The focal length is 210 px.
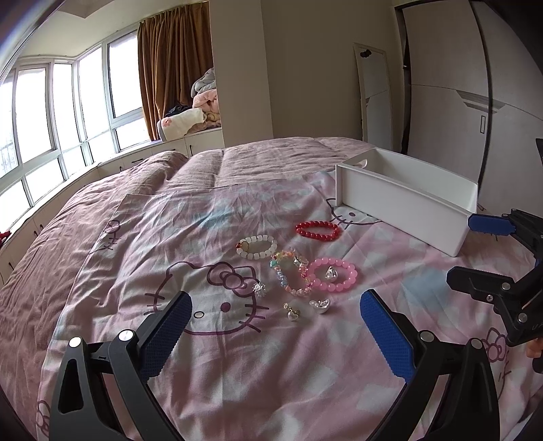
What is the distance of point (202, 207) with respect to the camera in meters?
0.460

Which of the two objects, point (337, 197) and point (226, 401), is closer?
point (226, 401)

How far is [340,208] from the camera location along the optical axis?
1.454ft

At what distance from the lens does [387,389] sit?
15.1 centimetres

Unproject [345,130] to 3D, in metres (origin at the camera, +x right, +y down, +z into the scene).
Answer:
(0.638, -0.927, 1.619)

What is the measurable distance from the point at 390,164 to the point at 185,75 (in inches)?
89.81

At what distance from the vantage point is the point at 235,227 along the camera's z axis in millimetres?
390

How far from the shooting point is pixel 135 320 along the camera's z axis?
0.691 ft

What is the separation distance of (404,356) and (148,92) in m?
2.657

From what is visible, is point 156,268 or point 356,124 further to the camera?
point 356,124

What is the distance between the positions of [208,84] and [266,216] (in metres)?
1.776

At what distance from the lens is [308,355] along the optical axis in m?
0.206

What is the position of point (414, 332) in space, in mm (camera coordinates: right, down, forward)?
(59, 41, 65)

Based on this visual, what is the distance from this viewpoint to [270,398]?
0.162 metres

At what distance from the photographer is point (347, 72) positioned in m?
1.315

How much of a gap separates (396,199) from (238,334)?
340 millimetres

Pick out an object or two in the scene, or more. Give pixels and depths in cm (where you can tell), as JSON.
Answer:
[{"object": "white box", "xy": [400, 210], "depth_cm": 33.6}, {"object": "silver ingot charm", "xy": [320, 305], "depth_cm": 26.3}, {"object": "pink cartoon-cat bedspread", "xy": [238, 356], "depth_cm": 19.9}, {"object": "red bead bracelet", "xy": [317, 231]}]
